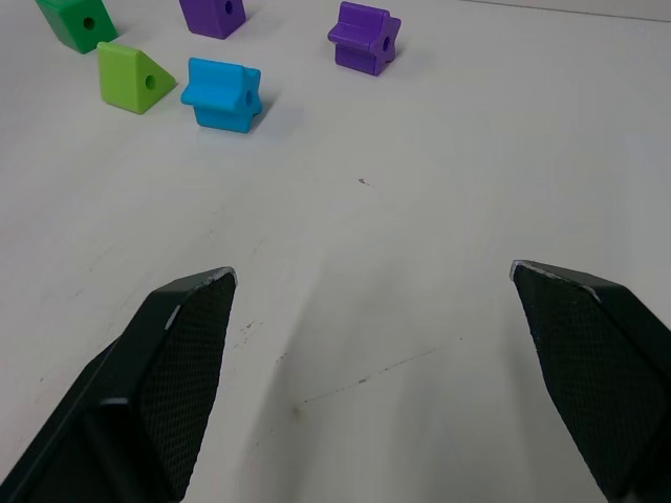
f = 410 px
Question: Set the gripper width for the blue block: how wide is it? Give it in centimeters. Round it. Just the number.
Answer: 4

